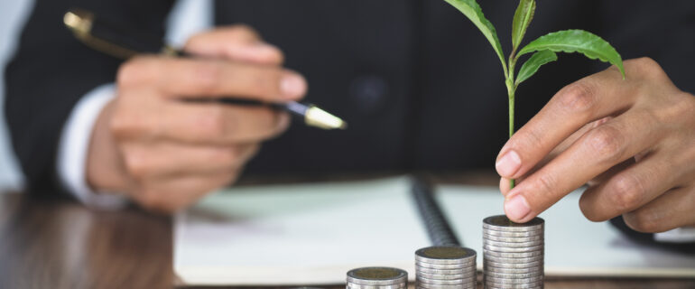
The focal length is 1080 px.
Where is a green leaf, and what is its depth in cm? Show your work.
Location: (576, 46)
Edges: (522, 48), (619, 54)
Size in the image = √((619 - 522)² + (54 - 48)²) = 97 px
Real size ≈ 4.0 cm
Distance = focal length · real size / size in the image = 1080 · 4.0 / 97 = 44.5 cm
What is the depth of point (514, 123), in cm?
46.0
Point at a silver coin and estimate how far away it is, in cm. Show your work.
Location: (514, 229)
Edges: (483, 228), (544, 229)
Size in the image = √((544 - 483)² + (229 - 228)²) = 61 px
Real size ≈ 2.6 cm
Distance = focal length · real size / size in the image = 1080 · 2.6 / 61 = 46.0 cm
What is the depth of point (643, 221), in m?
0.497
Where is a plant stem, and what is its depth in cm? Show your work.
Location: (512, 97)
Edges: (512, 52), (512, 188)
Size in the image = 188 - 52 = 136 px
Real size ≈ 5.8 cm
Distance = focal length · real size / size in the image = 1080 · 5.8 / 136 = 46.1 cm
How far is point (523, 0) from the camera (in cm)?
45.5
